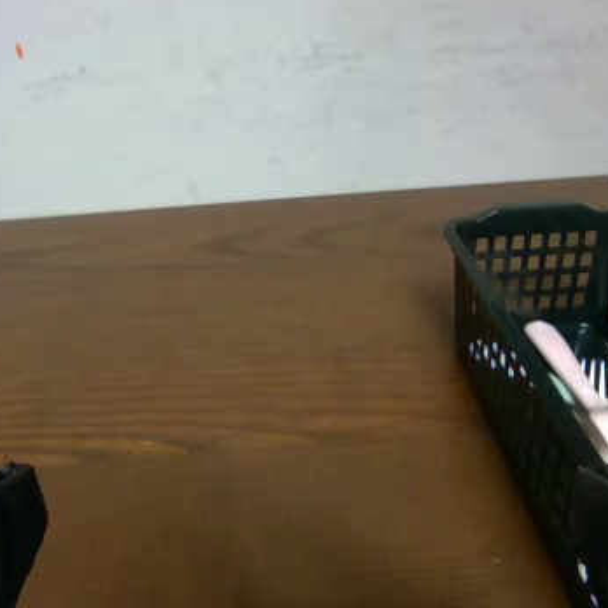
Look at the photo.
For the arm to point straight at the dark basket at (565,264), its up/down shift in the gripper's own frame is 7.7 centimeters down.
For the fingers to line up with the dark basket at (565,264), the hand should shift 17.8 centimeters right.
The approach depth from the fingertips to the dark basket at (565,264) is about 28.0 centimeters.
